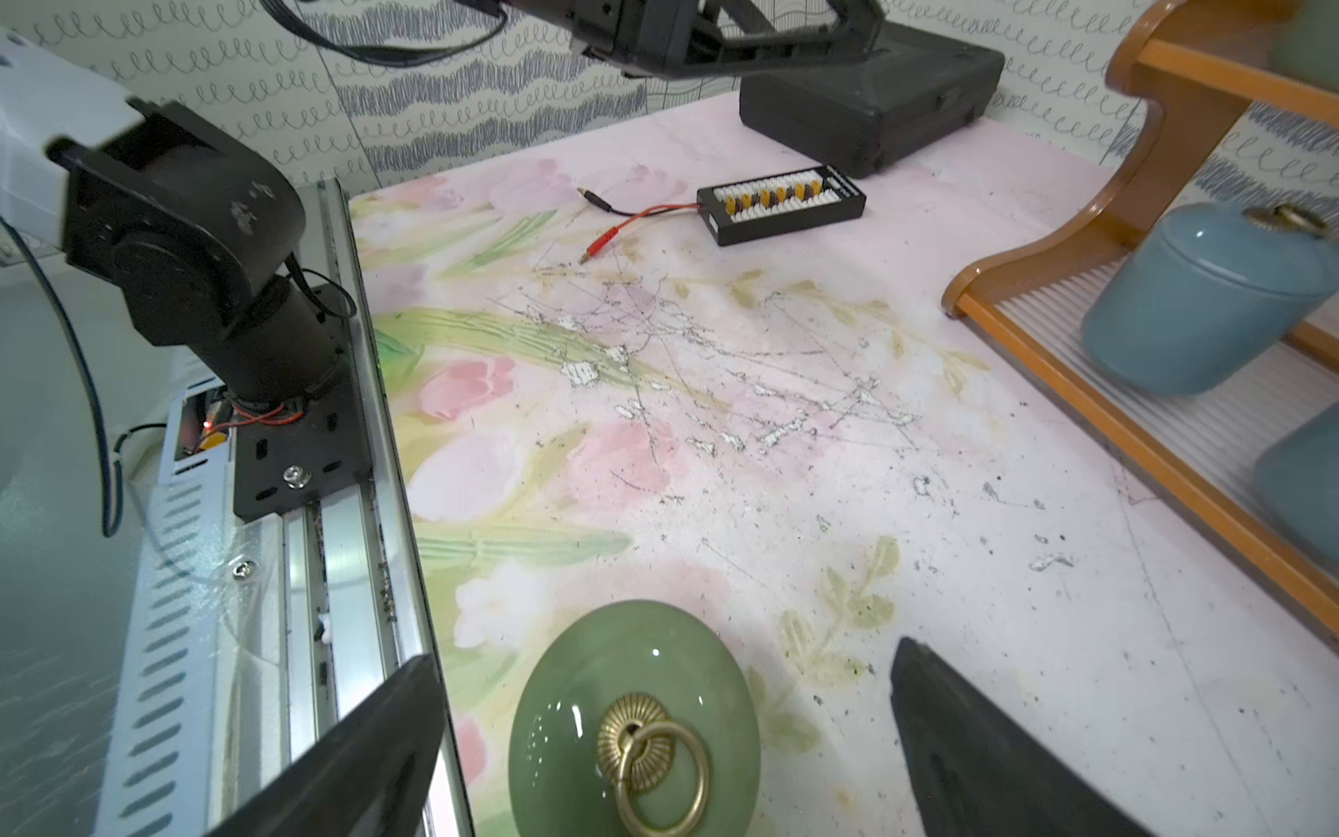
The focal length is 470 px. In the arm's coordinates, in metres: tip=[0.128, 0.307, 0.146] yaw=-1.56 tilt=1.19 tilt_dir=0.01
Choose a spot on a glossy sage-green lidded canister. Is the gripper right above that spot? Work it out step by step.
Glossy sage-green lidded canister: at (634, 718)
Going straight down, the gripper lands at: (666, 723)
Error right in the picture: about -0.009 m
Error up in the picture: about 0.001 m
Picture right, in the arm's axes = (cos(yaw), sin(yaw)) = (cos(-1.56), sin(-1.56)) = (0.011, -1.000)
Picture up, in the arm's axes = (-sin(yaw), cos(yaw)) = (1.000, 0.011)
Move = error right * picture right + error up * picture up = -0.009 * (0.011, -1.000) + 0.001 * (1.000, 0.011) = (0.001, 0.009) m
New position = tip + move = (0.128, 0.307) + (0.001, 0.009) = (0.129, 0.316) m
Distance to move = sqrt(0.001^2 + 0.009^2) = 0.009 m
Lined up (within 0.02 m)? 0.009 < 0.02, so yes
